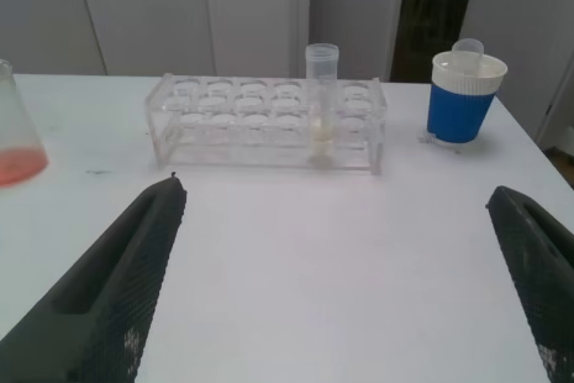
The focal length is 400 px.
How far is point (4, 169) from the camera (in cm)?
39.9
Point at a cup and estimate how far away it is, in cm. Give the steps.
Location: (469, 72)
Edges: (433, 79), (488, 105)
Size in the image = √((488 − 433)² + (105 − 79)²) = 61 px
Actual size ≈ 6.7 cm
Depth = focal length × actual size / size in the image = 400 × 6.7 / 61 = 43.9 cm
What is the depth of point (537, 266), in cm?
9.7
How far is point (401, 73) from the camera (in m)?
2.468
